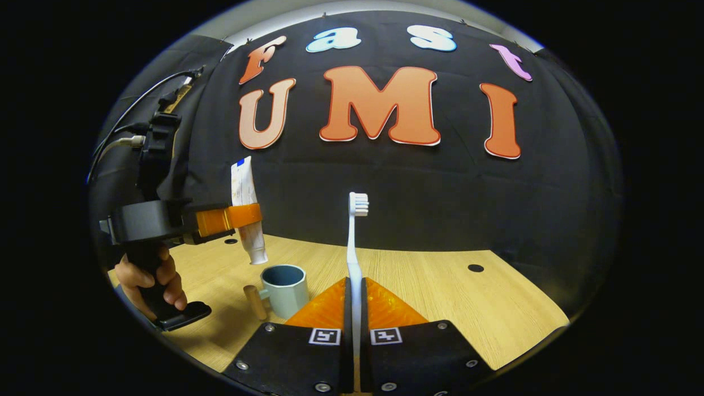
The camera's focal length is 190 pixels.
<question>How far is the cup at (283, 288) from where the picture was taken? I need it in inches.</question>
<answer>7.9</answer>
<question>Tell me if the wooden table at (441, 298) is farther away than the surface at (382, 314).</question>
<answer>Yes</answer>
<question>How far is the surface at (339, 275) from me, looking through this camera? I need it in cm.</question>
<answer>37.8</answer>
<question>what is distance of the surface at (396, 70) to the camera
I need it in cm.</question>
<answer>39.4</answer>
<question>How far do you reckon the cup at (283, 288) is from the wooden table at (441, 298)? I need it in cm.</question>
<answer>29.1</answer>
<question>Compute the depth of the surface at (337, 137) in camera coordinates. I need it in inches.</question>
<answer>19.0</answer>
